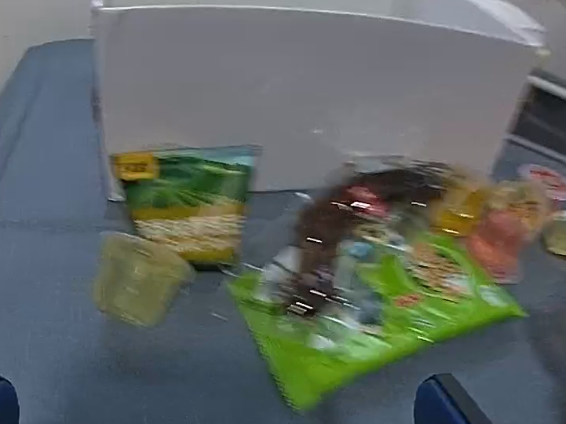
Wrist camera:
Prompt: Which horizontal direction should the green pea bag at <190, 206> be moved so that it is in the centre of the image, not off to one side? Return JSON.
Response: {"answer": "right"}

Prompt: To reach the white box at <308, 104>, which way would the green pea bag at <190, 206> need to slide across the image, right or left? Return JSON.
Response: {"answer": "right"}

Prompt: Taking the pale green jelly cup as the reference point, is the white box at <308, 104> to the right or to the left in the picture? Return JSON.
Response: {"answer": "right"}

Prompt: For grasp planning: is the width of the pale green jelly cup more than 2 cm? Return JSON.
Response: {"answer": true}

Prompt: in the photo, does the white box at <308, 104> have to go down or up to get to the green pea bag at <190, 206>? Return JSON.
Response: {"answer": "down"}

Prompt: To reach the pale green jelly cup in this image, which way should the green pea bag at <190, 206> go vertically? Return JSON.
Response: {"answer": "down"}

